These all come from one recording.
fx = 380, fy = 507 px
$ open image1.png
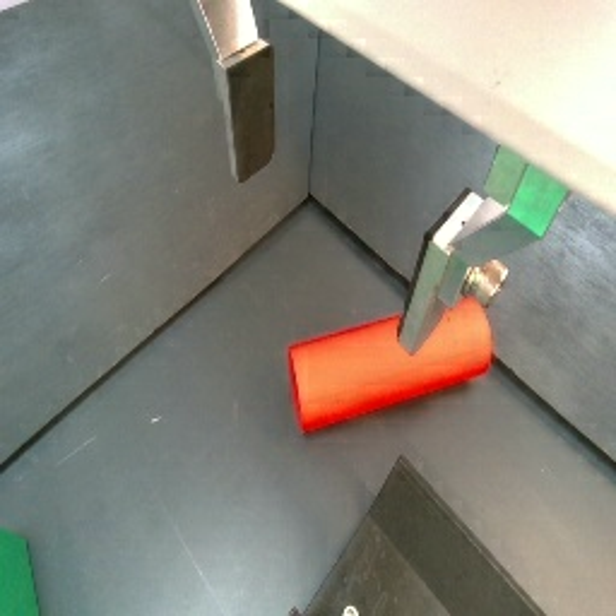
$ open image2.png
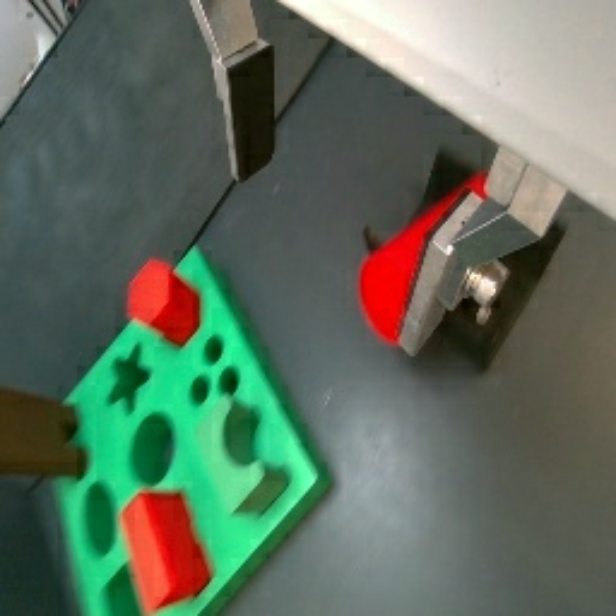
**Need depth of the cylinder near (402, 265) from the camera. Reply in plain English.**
The z-distance from the camera to the cylinder near (402, 265) is 0.236 m.

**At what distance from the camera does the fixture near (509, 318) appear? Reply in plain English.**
The depth of the fixture near (509, 318) is 0.324 m.

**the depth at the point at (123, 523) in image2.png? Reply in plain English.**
The range from the camera to the point at (123, 523) in image2.png is 0.293 m.

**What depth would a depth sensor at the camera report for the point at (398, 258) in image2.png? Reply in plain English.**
The point at (398, 258) in image2.png has a depth from the camera of 0.240 m.

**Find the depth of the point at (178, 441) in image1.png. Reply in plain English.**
The distance between the lens and the point at (178, 441) in image1.png is 0.293 m.

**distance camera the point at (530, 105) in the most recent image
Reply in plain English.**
The z-distance from the camera to the point at (530, 105) in the most recent image is 0.062 m.

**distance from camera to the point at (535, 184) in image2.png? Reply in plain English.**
The estimated depth of the point at (535, 184) in image2.png from the camera is 0.083 m.

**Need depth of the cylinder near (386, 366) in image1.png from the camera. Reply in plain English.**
The camera depth at the cylinder near (386, 366) in image1.png is 0.273 m.

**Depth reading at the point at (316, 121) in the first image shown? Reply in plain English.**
The camera is separated from the point at (316, 121) in the first image shown by 0.405 m.

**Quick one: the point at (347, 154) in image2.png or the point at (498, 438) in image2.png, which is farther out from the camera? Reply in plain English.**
Between the point at (498, 438) in image2.png and the point at (347, 154) in image2.png, the one lying at greater depth is the point at (347, 154) in image2.png.

